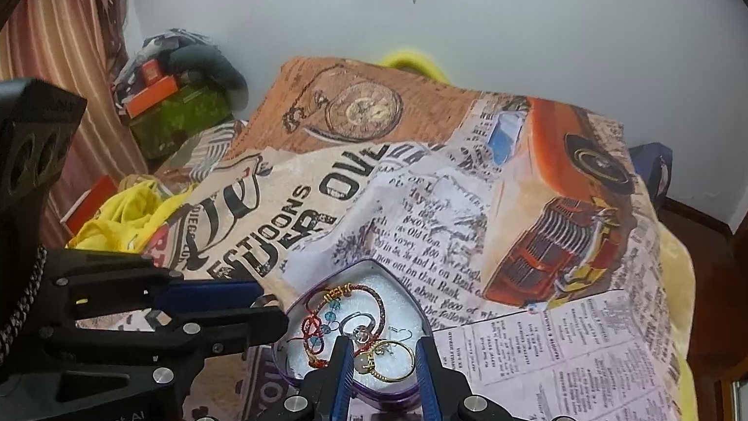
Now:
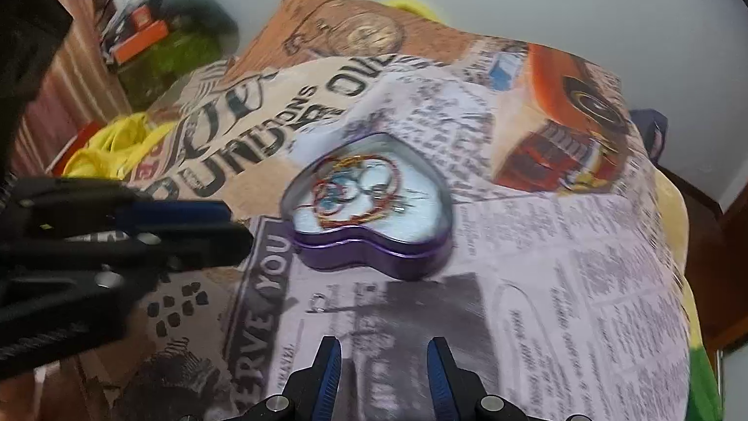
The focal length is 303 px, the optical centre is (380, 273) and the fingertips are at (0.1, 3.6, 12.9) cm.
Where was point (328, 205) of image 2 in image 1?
[317, 342]
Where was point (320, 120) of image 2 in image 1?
[312, 232]
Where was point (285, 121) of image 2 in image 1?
[280, 227]
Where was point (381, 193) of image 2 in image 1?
[365, 335]
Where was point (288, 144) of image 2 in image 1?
[281, 263]
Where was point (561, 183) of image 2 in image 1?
[555, 286]
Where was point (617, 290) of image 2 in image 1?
[601, 405]
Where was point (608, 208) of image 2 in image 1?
[602, 310]
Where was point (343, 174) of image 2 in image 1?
[332, 307]
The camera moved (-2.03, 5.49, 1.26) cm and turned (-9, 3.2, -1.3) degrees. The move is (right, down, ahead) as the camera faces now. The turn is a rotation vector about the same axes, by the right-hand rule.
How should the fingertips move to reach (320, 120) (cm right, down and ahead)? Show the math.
Match in image 1: (312, 232)
Lens distortion: too large to triangulate
Estimated depth ≈ 22.8 cm
Right of the camera ≈ -5.0 cm
Down from the camera ≈ -12.8 cm
Offset = (right, down, depth) - fingertips = (-5.0, -12.8, 22.8) - (0.1, 3.6, 12.9) = (-5.1, -16.4, 9.9) cm
Is that point where the fingertips would close? no
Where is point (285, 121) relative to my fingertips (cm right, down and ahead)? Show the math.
Match in image 1: (280, 227)
Lens distortion: too large to triangulate
Estimated depth ≈ 25.3 cm
Right of the camera ≈ -9.1 cm
Down from the camera ≈ -14.5 cm
Offset = (right, down, depth) - fingertips = (-9.1, -14.5, 25.3) - (0.1, 3.6, 12.9) = (-9.2, -18.1, 12.4) cm
Is that point where the fingertips would close? no
